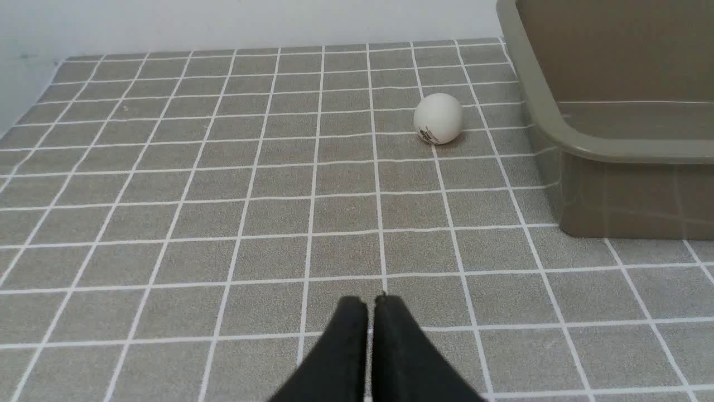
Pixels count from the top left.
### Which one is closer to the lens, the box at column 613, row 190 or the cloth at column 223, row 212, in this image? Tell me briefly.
Should be the box.

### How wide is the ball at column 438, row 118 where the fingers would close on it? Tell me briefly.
It's about 4.0 cm across.

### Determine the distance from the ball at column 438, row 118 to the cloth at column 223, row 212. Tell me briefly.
Straight line: 18.0 cm.

